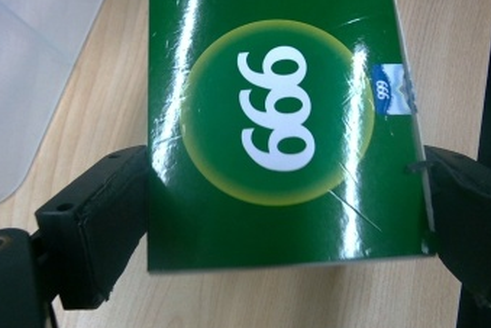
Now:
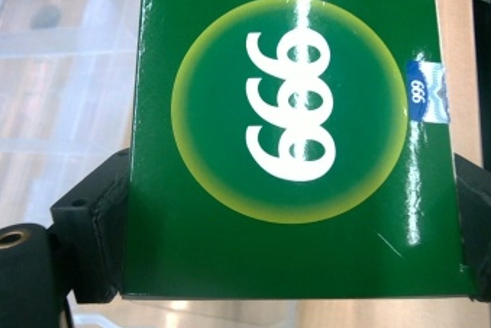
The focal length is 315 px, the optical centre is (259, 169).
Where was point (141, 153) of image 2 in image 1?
moved
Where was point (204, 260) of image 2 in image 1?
moved
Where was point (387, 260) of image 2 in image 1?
moved
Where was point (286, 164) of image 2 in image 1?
moved
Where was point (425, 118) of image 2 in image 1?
moved
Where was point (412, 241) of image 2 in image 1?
moved
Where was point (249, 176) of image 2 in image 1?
moved
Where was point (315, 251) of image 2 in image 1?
moved
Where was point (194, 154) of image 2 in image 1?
moved
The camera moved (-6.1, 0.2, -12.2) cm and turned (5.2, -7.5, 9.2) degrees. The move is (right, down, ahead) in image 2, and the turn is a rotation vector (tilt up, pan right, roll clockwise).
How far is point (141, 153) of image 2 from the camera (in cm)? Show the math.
In image 1: it moved, so can't triangulate
Depth ≈ 7.9 cm
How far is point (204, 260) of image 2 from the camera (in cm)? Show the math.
In image 1: it moved, so can't triangulate
Depth ≈ 7.4 cm
